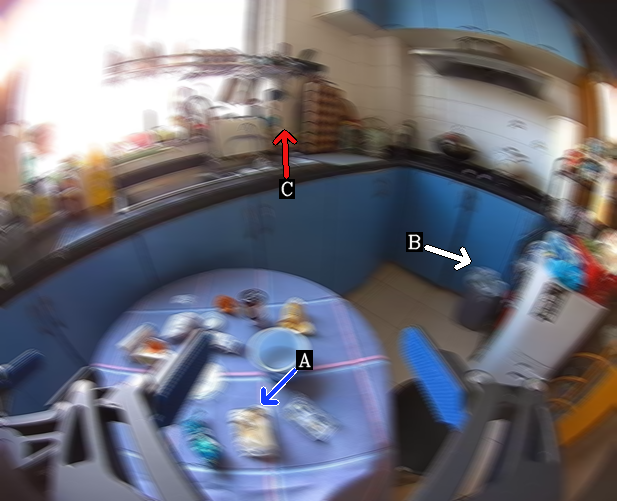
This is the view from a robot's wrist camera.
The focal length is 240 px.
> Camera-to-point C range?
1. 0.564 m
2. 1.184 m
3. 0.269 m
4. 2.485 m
2
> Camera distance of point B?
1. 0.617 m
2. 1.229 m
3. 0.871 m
2
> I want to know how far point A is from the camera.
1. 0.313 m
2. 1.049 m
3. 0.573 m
1
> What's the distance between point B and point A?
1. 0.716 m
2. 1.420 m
2
